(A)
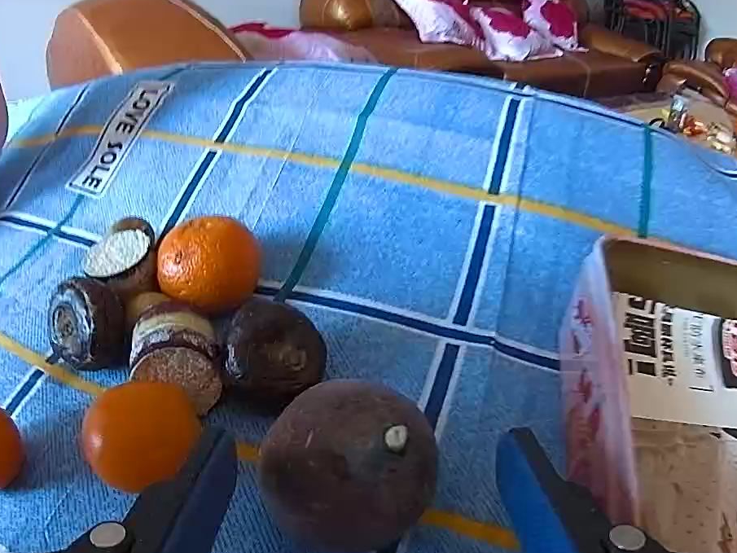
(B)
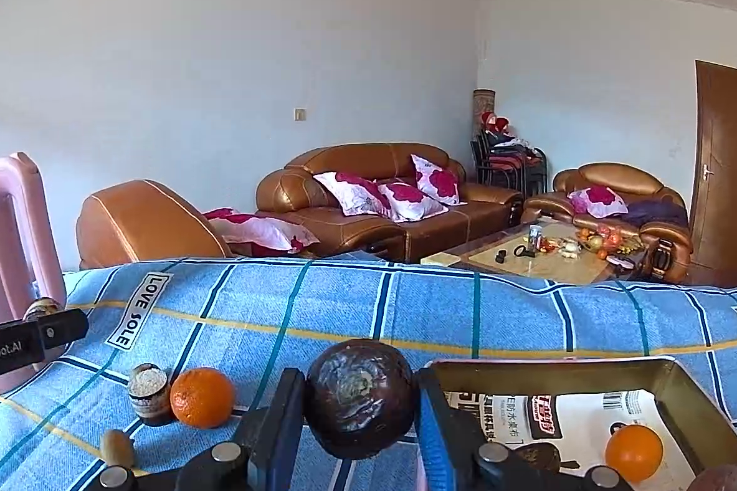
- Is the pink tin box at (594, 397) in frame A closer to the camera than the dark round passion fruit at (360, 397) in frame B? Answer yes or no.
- no
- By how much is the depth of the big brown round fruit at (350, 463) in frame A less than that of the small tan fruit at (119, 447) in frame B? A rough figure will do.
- 3 inches
